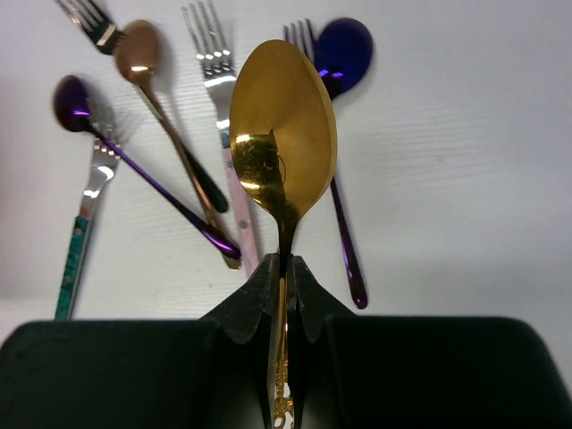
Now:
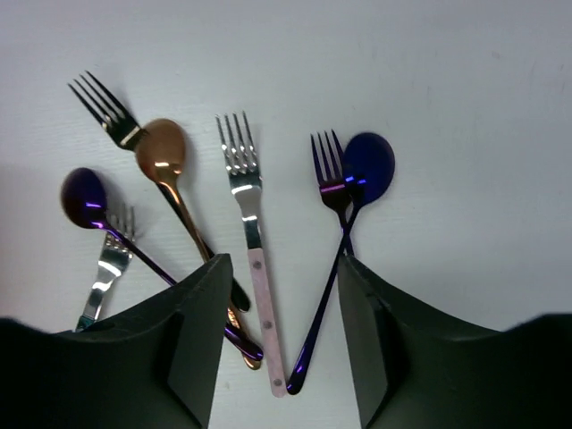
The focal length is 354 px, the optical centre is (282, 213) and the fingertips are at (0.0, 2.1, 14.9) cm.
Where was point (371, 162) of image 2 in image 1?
[346, 50]
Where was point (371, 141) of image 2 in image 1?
[347, 27]
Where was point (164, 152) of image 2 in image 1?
[141, 55]
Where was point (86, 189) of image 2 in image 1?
[73, 98]
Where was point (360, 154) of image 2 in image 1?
[335, 42]
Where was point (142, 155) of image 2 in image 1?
[121, 60]
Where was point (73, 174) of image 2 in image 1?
[62, 83]
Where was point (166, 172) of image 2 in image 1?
[143, 74]
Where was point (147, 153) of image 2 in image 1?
[126, 57]
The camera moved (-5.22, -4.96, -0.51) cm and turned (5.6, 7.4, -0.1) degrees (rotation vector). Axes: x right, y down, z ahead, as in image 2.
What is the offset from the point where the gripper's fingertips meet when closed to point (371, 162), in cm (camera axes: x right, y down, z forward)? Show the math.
In image 1: (346, 50)
Lens distortion: small
With the camera's turn undone = (346, 50) rotated by (-5.6, -7.4, 0.1) degrees = (298, 92)
Parallax in x = 298 - 371 = -73 px
Pixels from centre = 298 - 282 = 16 px
Depth = (focal length × move right - pixels from centre × move ahead) / parallax = (354 × (-5.22) - 16 × (-0.51)) / (-73) = (-1847.88 - (-8.16)) / (-73) = -1839.72 / (-73) = 25.2 cm
Right of the camera = (x - centre x) × depth / focal length = (371 - 282) × 25.2 / 354 = 6.3 cm
Down from the camera = (y - centre y) × depth / focal length = (162 - 213) × 25.2 / 354 = -3.6 cm
From the fingertips = (right, down, depth) - fingertips = (6.3, -3.6, 25.2) - (0.0, 2.1, 14.9) = (6.3, -5.7, 10.3) cm
Would closing now pinch that exact spot? no
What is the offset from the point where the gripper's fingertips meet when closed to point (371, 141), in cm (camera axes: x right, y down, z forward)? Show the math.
In image 1: (347, 27)
Lens distortion: small
With the camera's turn undone = (347, 27) rotated by (-5.6, -7.4, 0.1) degrees = (299, 72)
Parallax in x = 299 - 371 = -72 px
Pixels from centre = 299 - 282 = 17 px
Depth = (focal length × move right - pixels from centre × move ahead) / parallax = (354 × (-5.22) - 17 × (-0.51)) / (-72) = (-1847.88 - (-8.67)) / (-72) = -1839.21 / (-72) = 25.5 cm
Right of the camera = (x - centre x) × depth / focal length = (371 - 282) × 25.5 / 354 = 6.4 cm
Down from the camera = (y - centre y) × depth / focal length = (141 - 213) × 25.5 / 354 = -5.2 cm
From the fingertips = (right, down, depth) - fingertips = (6.4, -5.2, 25.5) - (0.0, 2.1, 14.9) = (6.4, -7.3, 10.6) cm
Would closing now pinch that exact spot? no
